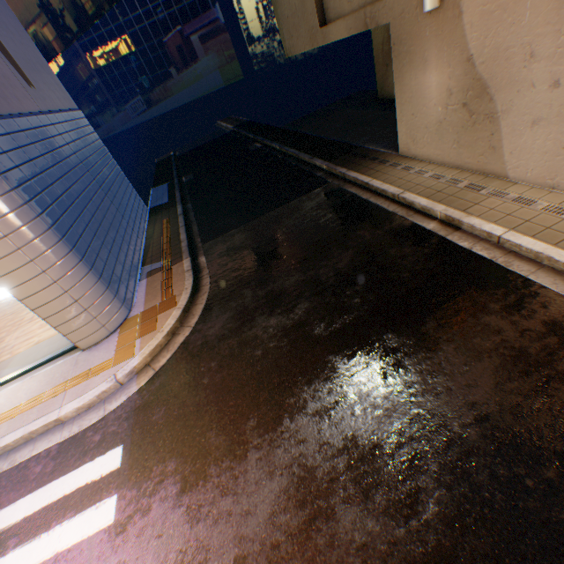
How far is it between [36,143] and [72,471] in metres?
7.16

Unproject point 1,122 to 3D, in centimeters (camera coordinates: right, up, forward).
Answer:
(-574, 327, 577)

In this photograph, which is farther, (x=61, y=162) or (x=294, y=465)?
(x=61, y=162)

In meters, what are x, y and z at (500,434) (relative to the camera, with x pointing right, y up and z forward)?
(2.40, -1.68, 3.10)

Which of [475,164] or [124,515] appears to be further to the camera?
[475,164]

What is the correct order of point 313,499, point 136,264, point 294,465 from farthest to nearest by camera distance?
point 136,264
point 294,465
point 313,499

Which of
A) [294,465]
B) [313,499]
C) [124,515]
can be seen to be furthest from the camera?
[124,515]

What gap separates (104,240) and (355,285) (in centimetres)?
671

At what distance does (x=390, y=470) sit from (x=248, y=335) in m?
3.19

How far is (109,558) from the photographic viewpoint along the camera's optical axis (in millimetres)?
3447

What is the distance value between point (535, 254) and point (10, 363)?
11705mm

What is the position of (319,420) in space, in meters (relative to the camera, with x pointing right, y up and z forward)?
(0.51, -1.89, 3.85)

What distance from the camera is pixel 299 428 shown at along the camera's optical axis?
3.86m

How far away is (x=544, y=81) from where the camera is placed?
15.7 feet

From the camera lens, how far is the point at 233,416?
4320mm

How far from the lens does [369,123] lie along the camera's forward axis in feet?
41.1

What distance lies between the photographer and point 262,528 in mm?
3176

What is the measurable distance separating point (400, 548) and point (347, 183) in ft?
28.4

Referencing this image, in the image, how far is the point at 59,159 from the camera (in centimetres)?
744

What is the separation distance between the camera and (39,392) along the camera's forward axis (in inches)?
235

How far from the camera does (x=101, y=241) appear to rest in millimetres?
7465

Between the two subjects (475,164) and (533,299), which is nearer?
(533,299)

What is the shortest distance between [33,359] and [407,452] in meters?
8.55
